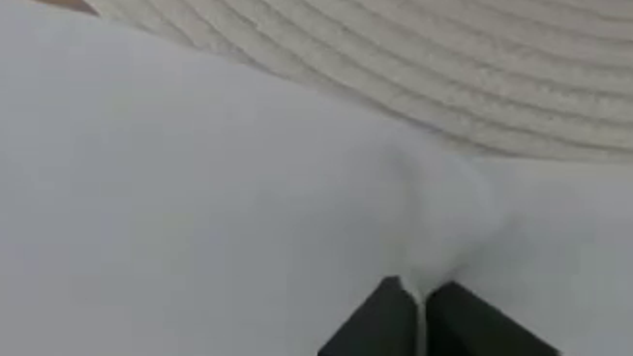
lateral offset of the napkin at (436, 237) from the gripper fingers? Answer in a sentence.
The side-to-side move that centers the gripper on the napkin at (436, 237) is 0.9 cm to the right.
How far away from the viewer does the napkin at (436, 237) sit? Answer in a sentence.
The distance from the camera to the napkin at (436, 237) is 14.6 cm.
